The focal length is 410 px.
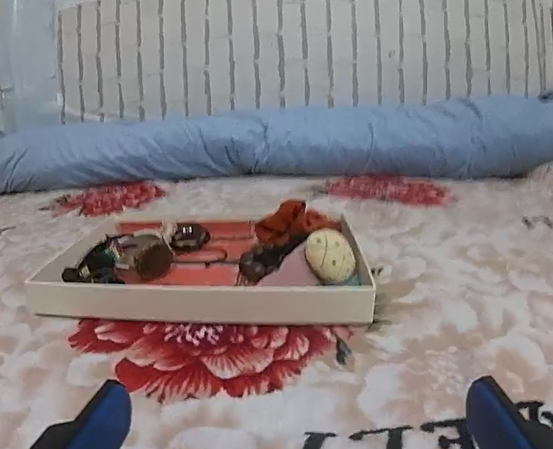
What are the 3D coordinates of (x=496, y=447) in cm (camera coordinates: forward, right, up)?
(8.0, 5.5, -5.5)

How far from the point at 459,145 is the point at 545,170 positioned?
0.230 m

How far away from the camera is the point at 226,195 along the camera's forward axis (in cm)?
78.7

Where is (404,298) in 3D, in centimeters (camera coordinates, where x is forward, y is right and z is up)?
(37.6, 12.3, -7.0)

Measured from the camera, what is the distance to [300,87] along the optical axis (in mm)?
1306

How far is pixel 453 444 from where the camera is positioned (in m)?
0.193

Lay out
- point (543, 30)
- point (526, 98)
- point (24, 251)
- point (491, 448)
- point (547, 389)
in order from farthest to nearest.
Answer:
point (543, 30), point (526, 98), point (24, 251), point (547, 389), point (491, 448)

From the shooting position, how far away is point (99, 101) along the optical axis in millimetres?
1341

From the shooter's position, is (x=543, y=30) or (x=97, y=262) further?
(x=543, y=30)

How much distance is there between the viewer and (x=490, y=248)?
47.3cm

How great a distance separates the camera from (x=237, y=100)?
1.328 metres

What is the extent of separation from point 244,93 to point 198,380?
1.185 meters

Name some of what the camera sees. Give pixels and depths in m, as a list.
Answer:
- orange scrunchie (288,216): 0.481 m

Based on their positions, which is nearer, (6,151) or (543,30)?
(6,151)

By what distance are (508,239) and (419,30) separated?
3.279 ft

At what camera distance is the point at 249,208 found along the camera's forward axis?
687mm

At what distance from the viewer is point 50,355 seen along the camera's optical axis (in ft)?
0.960

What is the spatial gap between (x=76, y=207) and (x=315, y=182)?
0.515 m
